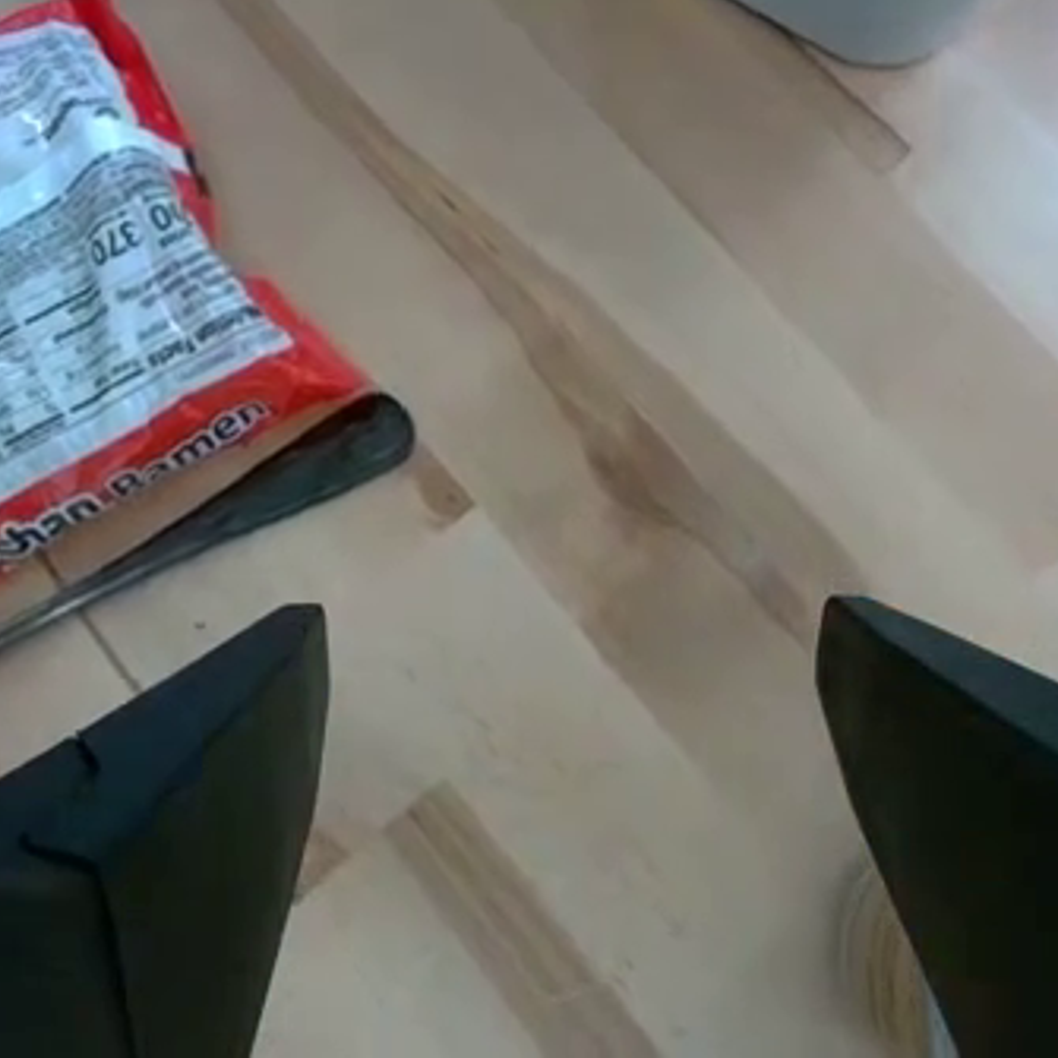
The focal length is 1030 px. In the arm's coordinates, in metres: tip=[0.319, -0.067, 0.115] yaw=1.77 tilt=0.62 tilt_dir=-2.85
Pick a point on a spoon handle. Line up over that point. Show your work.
Spoon handle: pixel (159, 547)
Spot straight below the gripper: (583, 712)
Offset right in the image ≈ -0.098 m
Offset up in the image ≈ 0.036 m
Image right, in the arm's axes = (cos(yaw), sin(yaw)) = (cos(1.77), sin(1.77)) = (-0.198, 0.980)
Image up, in the arm's axes = (-sin(yaw), cos(yaw)) = (-0.980, -0.198)
Move = offset right × image right + offset up × image up = -0.098 × (-0.198, 0.980) + 0.036 × (-0.980, -0.198) = (-0.016, -0.103) m
Target = tip + move = (0.319, -0.067) + (-0.016, -0.103) = (0.303, -0.170) m
Length of the move = √((-0.016)² + (-0.103)²) = 0.104 m
Already lined up (within 0.02 m)? 0.104 ≥ 0.02, so no
